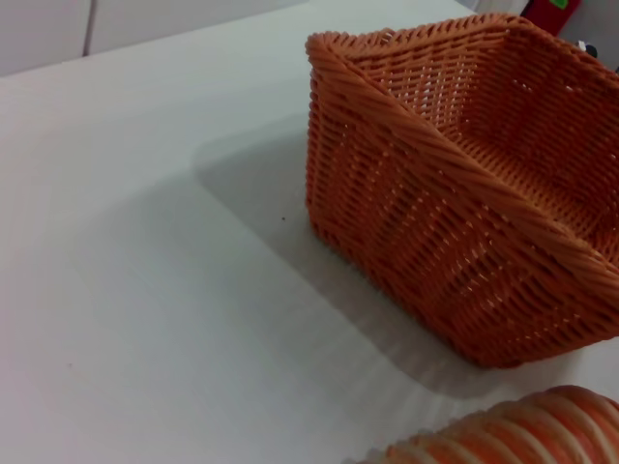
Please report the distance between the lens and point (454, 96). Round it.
17 in.

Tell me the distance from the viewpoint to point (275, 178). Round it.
14 in.

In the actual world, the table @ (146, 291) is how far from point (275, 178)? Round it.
5 in.

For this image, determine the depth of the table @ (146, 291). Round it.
10 in.

